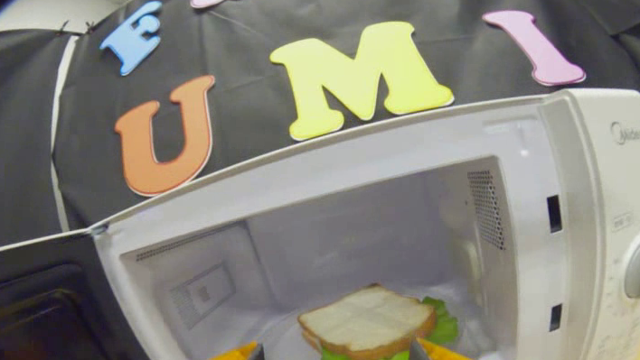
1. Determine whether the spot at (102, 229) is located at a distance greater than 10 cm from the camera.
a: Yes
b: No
a
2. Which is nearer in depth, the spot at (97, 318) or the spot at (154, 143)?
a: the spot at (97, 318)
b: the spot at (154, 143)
a
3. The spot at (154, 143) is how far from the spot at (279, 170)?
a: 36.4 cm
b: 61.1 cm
b
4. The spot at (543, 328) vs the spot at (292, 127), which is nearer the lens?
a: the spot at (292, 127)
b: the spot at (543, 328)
b
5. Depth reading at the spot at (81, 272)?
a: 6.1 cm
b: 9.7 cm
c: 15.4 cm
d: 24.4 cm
c
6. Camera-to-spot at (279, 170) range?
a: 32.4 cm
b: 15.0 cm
b
